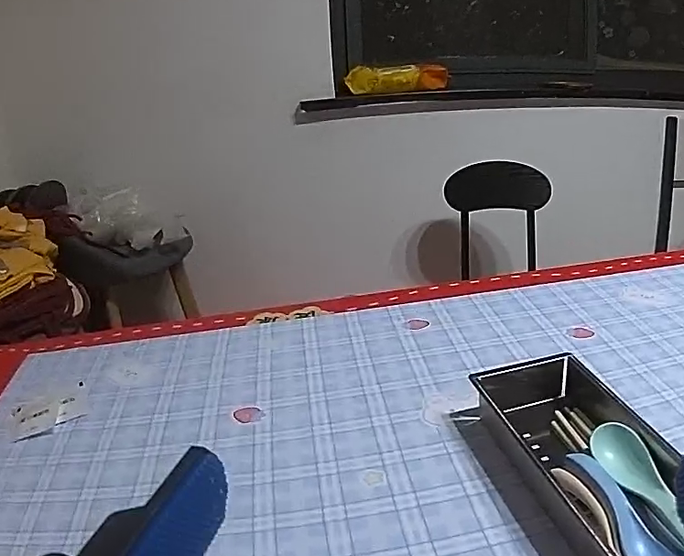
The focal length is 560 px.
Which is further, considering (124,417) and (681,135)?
(681,135)

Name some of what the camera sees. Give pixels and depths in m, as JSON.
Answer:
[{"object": "blue spoon", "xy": [627, 520], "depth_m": 0.294}, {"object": "mint spoon", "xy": [629, 453], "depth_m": 0.343}, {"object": "long steel utensil tray", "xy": [524, 383], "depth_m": 0.451}]

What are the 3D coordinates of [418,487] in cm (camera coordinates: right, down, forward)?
(5.2, 15.3, 38.9)

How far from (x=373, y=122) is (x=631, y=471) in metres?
1.152

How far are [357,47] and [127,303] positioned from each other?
0.851 metres

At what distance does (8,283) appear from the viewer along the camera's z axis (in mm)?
818

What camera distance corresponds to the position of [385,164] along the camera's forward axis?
4.573 ft

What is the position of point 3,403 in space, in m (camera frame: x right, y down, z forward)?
(-0.392, 0.133, 0.547)

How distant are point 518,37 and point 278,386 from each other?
1293 mm

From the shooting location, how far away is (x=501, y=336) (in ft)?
1.909

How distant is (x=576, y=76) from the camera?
1.452m

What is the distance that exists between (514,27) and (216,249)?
100.0 centimetres

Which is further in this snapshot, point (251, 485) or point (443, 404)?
point (443, 404)

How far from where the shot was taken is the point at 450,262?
1.505 metres

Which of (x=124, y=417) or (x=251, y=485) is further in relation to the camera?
(x=124, y=417)

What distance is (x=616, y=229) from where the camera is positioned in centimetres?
152.7

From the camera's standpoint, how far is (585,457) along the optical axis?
353 mm

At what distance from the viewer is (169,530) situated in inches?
3.41
